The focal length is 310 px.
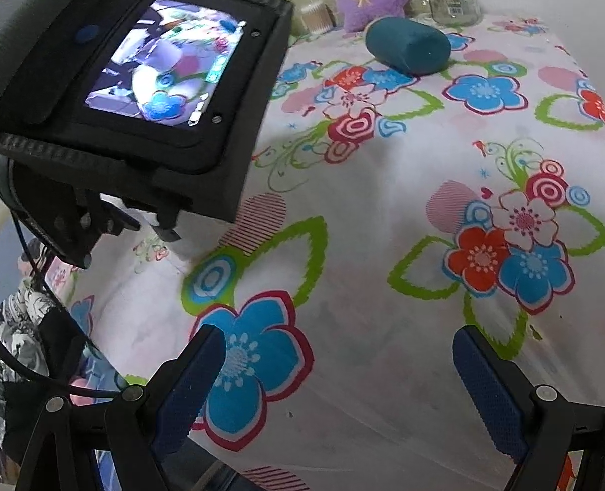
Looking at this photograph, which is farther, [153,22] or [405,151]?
[405,151]

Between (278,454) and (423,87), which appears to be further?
(423,87)

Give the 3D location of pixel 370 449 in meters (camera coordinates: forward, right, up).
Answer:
(0.104, 0.026, -0.084)

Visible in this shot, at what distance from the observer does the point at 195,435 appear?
138 millimetres

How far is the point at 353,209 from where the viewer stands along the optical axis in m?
0.191

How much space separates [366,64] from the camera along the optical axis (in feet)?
1.127

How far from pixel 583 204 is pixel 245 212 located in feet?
0.770

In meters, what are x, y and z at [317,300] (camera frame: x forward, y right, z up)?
(0.161, 0.008, -0.029)

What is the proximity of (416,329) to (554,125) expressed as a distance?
0.636 feet

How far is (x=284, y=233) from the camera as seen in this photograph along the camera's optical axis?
20.4 centimetres

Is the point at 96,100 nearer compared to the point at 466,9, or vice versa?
the point at 96,100

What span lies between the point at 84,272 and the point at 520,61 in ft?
1.870

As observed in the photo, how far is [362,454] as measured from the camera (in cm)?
10.4

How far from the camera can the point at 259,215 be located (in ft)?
0.742

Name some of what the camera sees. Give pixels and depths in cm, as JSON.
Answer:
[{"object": "cloth", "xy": [391, 214], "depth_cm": 17.6}]

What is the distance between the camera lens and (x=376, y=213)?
7.14 inches

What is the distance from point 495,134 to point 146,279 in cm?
29.9

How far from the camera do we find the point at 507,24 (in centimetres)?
31.7
